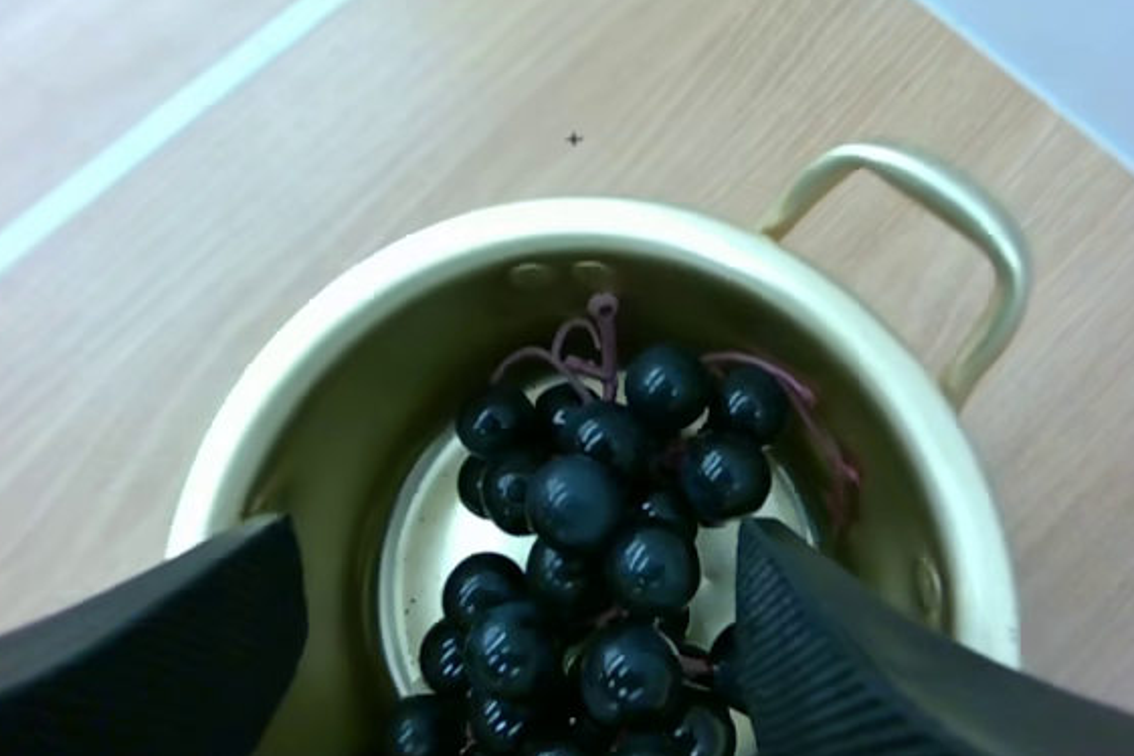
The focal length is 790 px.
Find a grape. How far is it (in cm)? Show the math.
Location: (601, 516)
Edges: (536, 473), (611, 533)
Span in pixels = √((611 - 536)² + (533 - 473)²) = 96 px
Actual span ≈ 1.9 cm
Distance from the camera = focal length · actual span / span in pixels = 790 · 1.9 / 96 = 15.6 cm
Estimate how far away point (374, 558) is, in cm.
21.3
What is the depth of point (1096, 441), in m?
0.22
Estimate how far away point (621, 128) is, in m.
0.26
